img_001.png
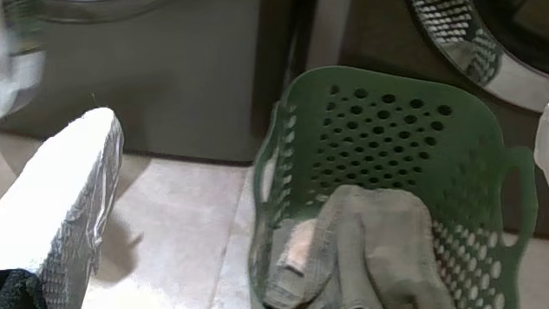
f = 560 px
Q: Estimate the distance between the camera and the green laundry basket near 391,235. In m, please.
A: Around 0.781 m.
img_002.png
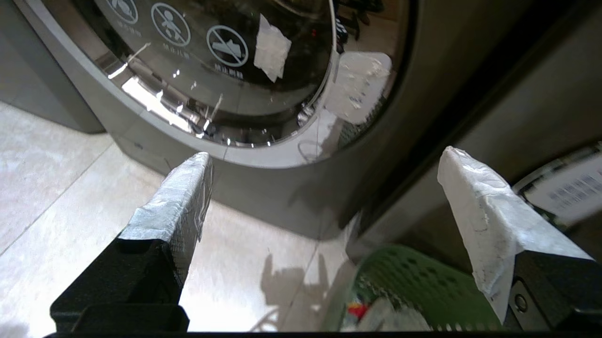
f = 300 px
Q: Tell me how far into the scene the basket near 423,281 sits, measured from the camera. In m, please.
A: The basket near 423,281 sits about 0.631 m away.
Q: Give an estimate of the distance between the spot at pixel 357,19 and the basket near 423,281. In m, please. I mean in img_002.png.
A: They're about 0.542 m apart.
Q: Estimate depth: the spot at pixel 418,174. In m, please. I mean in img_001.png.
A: Roughly 0.884 m.
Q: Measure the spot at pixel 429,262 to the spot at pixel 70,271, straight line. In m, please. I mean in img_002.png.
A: Estimated: 0.826 m.
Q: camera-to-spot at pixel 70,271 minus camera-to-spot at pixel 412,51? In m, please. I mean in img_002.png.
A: by 0.434 m
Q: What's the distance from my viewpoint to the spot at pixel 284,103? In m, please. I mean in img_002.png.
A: I'd estimate 0.433 m.
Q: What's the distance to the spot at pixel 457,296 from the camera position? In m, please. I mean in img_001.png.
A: Somewhere near 0.742 m.
